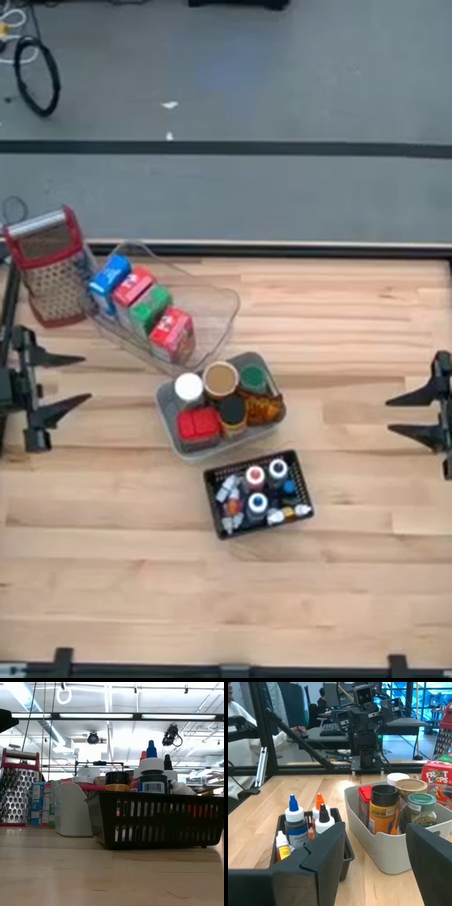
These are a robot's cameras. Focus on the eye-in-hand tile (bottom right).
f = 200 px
**Question:** How far ahead of the fingertips is the grey tray located at (380, 850), measured along the gripper's pointing direction? Reply in plain English.
**Answer:** 162mm in the pointing direction.

**Question:** From the wrist camera view, is the grey tray located at (380, 850) on the gripper's left side? (yes/no)
**Answer:** No.

